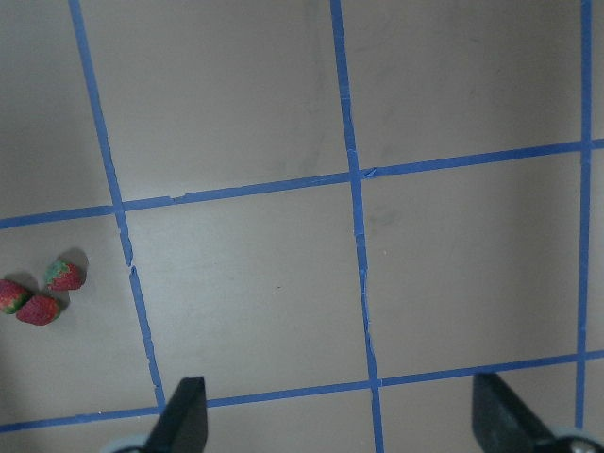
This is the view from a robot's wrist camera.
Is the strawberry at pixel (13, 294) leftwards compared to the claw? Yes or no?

Yes.

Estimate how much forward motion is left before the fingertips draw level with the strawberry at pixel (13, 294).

About 28.0 cm.

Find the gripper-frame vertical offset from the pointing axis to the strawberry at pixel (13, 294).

Down 4.0 cm.

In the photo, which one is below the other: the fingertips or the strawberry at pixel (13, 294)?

The fingertips.

